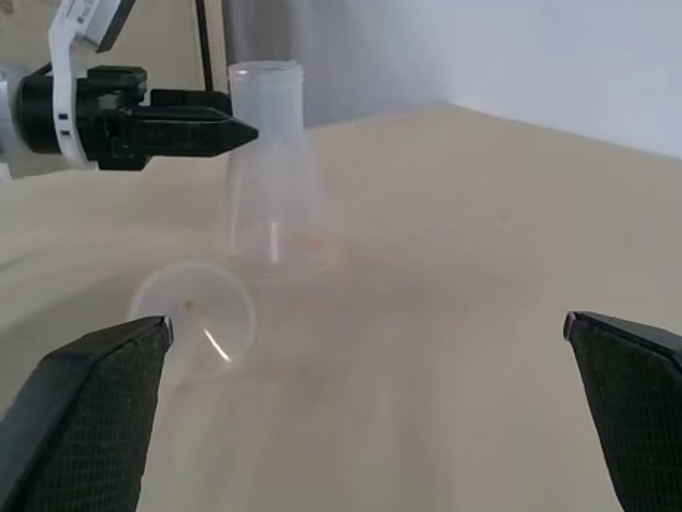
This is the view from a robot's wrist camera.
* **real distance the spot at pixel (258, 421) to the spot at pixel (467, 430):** 9.2 cm
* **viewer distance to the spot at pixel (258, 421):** 25.5 cm
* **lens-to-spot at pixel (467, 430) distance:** 24.5 cm
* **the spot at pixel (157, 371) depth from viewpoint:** 9.5 cm
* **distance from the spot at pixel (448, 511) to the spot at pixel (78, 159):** 26.1 cm
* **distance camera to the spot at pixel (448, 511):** 20.8 cm
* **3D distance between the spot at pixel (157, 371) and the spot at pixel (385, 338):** 22.5 cm
